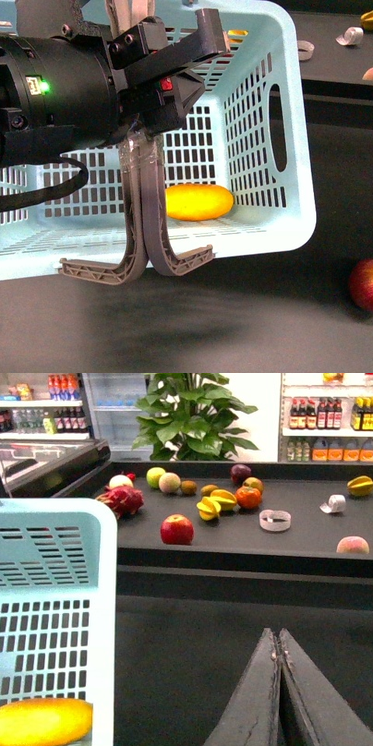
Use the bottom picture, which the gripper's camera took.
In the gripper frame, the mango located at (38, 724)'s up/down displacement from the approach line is 0.292 metres down.
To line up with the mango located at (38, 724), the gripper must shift left.
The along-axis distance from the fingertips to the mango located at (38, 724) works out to 0.178 metres.
